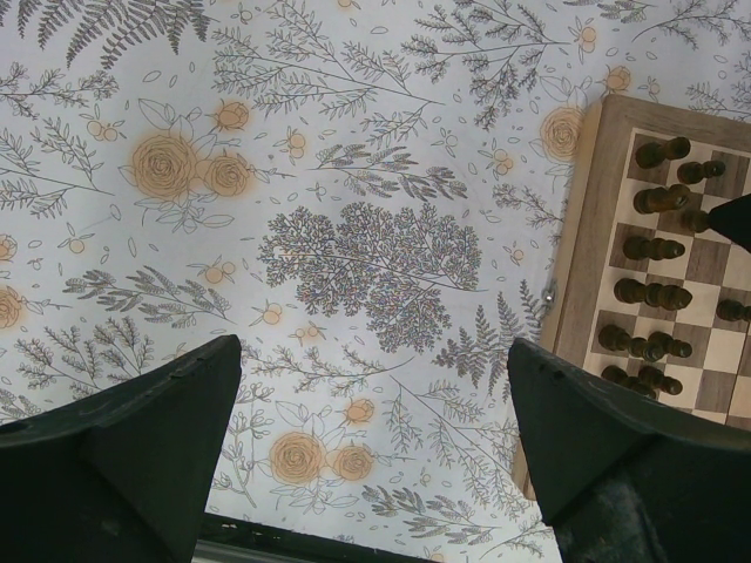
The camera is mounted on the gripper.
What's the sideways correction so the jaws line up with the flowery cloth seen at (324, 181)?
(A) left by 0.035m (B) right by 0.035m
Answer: A
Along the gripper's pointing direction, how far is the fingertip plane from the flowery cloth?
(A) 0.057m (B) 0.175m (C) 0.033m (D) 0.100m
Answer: B
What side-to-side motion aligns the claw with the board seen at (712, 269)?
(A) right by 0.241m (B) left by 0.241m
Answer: A
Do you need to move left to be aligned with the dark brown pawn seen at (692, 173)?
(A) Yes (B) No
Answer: B
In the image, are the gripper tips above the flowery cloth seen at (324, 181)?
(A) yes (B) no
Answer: B
